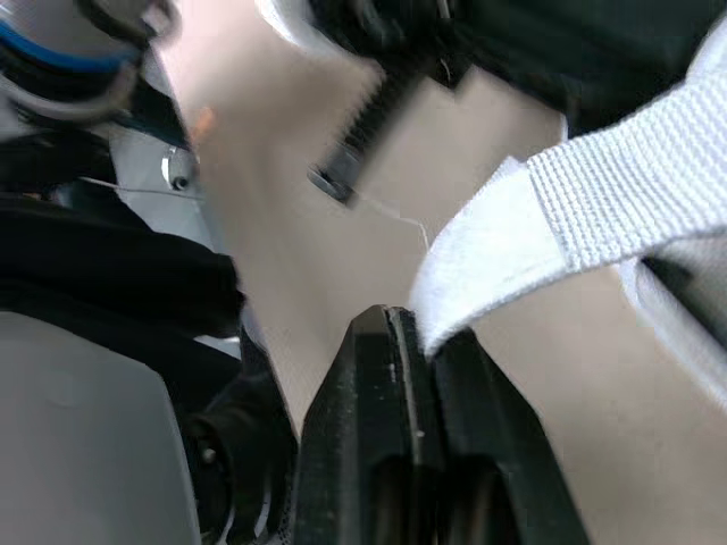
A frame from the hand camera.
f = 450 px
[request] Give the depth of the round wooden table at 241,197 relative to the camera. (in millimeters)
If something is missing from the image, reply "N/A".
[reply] N/A
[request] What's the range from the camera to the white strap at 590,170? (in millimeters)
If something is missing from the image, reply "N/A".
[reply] Roughly 64 mm
